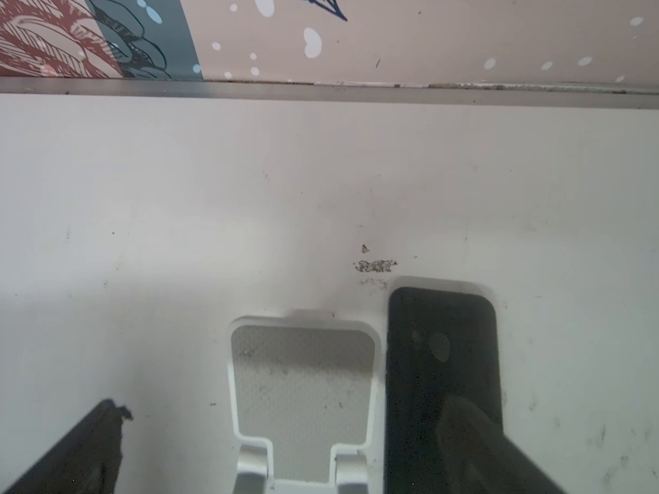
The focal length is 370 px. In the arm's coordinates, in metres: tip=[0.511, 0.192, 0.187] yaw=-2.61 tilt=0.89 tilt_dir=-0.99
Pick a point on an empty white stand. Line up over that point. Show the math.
Empty white stand: at (302, 384)
Where the gripper would land: (292, 404)
Gap right in the picture ≈ 0.005 m
Gap up in the picture ≈ 0.008 m
Picture right, in the arm's axes = (cos(yaw), sin(yaw)) = (cos(-2.61), sin(-2.61)) = (-0.862, -0.507)
Picture up, in the arm's axes = (-sin(yaw), cos(yaw)) = (0.507, -0.862)
Move = gap right · picture right + gap up · picture up = 0.005 · (-0.862, -0.507) + 0.008 · (0.507, -0.862) = (0.000, -0.009) m
Goal = tip + move = (0.511, 0.192) + (0.000, -0.009) = (0.511, 0.183) m
Distance to move = √(0.000² + (-0.009)²) = 0.009 m
Lined up already (within 0.02 m)? 0.009 < 0.02, so yes
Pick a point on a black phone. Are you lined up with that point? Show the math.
Black phone: at (440, 368)
Where the gripper would land: (292, 404)
Gap right in the picture ≈ 0.094 m
Gap up in the picture ≈ 0.016 m
Picture right, in the arm's axes = (cos(yaw), sin(yaw)) = (cos(-2.61), sin(-2.61)) = (-0.862, -0.507)
Picture up, in the arm's axes = (-sin(yaw), cos(yaw)) = (0.507, -0.862)
Move = gap right · picture right + gap up · picture up = 0.094 · (-0.862, -0.507) + 0.016 · (0.507, -0.862) = (-0.073, -0.061) m
Goal = tip + move = (0.511, 0.192) + (-0.073, -0.061) = (0.438, 0.131) m
Distance to move = √((-0.073)² + (-0.061)²) = 0.095 m
Lined up (within 0.02 m)? 0.095 ≥ 0.02, so no
